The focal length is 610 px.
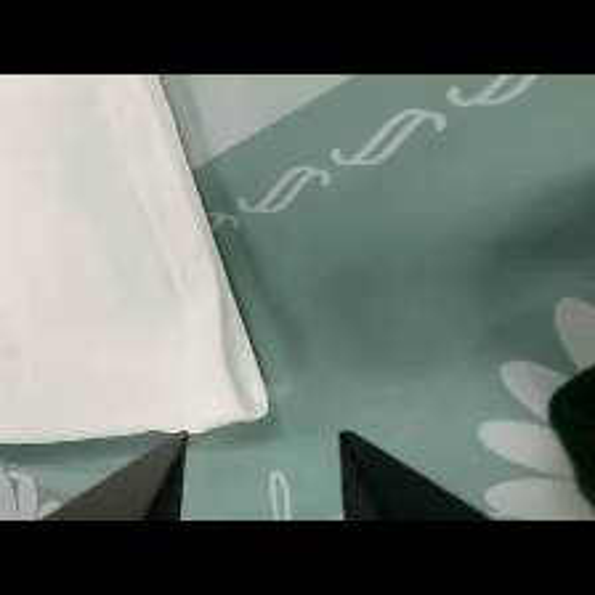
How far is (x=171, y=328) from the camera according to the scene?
0.220 m

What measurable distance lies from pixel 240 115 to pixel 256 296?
56 mm

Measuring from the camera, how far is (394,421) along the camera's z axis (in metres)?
0.189

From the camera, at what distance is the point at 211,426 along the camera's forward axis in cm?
22.6

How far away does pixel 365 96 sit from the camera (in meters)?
0.162

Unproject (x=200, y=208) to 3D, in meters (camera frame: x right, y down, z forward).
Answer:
(-0.019, -0.040, 0.197)

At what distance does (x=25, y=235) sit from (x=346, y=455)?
0.153 metres

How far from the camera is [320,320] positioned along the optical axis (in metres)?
0.191

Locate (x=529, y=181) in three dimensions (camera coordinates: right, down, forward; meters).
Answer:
(0.066, -0.036, 0.150)

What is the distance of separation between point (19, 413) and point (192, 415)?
0.101 metres

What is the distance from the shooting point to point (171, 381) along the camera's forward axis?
0.229 m

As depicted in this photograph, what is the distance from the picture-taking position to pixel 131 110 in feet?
0.648

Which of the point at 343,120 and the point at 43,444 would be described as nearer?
the point at 343,120

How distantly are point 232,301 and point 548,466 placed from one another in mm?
106

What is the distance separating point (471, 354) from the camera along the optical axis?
0.170m

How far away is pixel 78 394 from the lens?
0.258m

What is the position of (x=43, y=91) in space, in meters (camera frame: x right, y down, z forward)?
(-0.075, -0.083, 0.212)

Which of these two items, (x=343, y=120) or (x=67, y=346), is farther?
(x=67, y=346)

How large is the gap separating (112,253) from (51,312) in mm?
47

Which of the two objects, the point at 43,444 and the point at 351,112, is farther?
the point at 43,444

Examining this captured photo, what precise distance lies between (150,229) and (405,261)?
0.089 m
